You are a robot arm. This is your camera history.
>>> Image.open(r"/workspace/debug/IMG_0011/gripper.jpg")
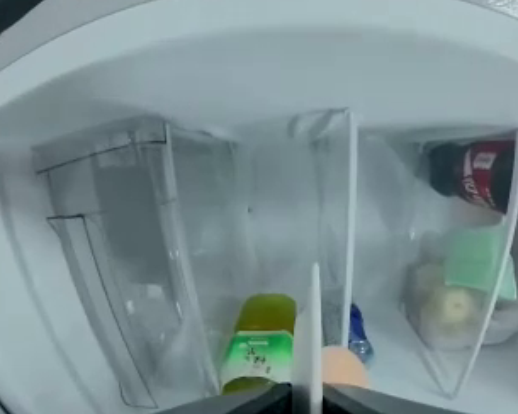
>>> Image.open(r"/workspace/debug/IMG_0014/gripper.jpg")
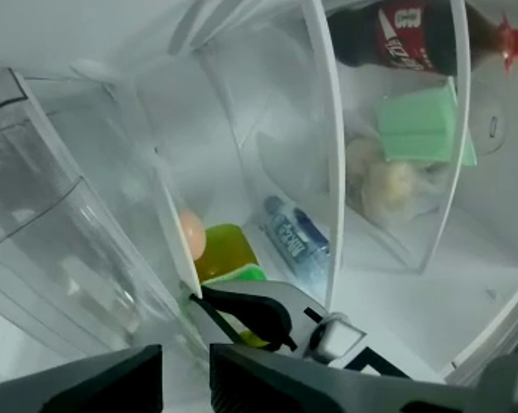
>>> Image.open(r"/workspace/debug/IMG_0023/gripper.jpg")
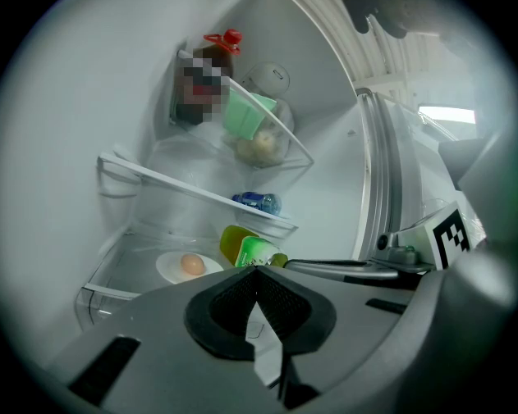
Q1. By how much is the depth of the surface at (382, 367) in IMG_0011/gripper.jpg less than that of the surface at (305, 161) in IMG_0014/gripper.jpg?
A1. 14.8 cm

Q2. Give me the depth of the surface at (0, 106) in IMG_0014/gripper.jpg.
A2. 5.3 cm

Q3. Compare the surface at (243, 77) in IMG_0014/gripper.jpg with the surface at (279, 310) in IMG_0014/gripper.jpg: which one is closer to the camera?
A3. the surface at (279, 310) in IMG_0014/gripper.jpg

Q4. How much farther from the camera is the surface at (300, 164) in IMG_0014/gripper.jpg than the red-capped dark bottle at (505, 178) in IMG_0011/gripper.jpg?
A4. 27.8 cm

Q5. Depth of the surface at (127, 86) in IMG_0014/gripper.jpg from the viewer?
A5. 29.4 cm

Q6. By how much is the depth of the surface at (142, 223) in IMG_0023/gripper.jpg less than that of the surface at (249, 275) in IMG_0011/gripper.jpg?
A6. 25.1 cm

